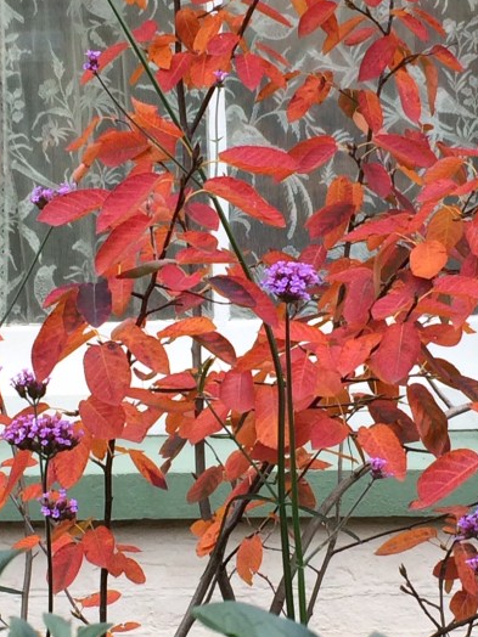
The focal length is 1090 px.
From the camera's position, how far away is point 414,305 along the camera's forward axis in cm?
116

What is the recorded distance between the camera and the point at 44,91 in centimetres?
247

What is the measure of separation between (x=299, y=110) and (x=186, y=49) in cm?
21

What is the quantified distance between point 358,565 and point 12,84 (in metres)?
1.31

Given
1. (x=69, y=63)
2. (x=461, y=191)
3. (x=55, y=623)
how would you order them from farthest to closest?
(x=69, y=63) > (x=461, y=191) > (x=55, y=623)

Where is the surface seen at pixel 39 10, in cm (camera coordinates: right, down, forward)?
(-45, -69, 246)

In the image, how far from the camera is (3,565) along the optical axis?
0.44 m

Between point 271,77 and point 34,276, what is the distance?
3.64 ft

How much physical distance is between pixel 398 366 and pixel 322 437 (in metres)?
0.12

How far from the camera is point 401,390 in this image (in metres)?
2.52

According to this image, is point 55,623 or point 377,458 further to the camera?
point 377,458

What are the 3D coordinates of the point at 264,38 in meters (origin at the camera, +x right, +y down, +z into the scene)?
(0.06, -0.63, 2.48)

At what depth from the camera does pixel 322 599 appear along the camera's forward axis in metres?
2.30

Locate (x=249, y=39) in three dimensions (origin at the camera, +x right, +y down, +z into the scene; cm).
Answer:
(2, -62, 245)

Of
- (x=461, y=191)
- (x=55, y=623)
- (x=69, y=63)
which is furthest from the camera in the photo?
(x=69, y=63)

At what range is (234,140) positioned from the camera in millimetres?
2513

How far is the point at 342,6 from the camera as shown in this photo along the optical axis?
2.40 metres

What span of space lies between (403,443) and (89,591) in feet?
3.69

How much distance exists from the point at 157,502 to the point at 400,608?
0.58 meters

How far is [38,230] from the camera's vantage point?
8.22 ft

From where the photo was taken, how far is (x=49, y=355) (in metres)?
1.07

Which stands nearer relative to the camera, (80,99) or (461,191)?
(461,191)

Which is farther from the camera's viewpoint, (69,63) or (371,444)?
(69,63)
